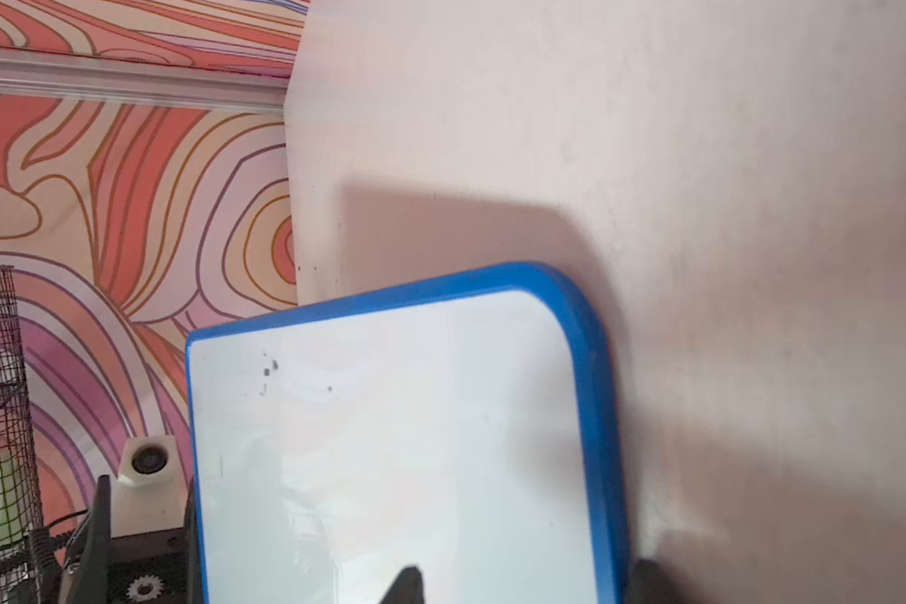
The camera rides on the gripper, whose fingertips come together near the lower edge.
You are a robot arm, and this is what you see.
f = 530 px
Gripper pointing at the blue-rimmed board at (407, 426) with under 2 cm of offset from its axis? no
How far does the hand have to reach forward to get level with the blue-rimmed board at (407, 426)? That'd be 2.4 in.
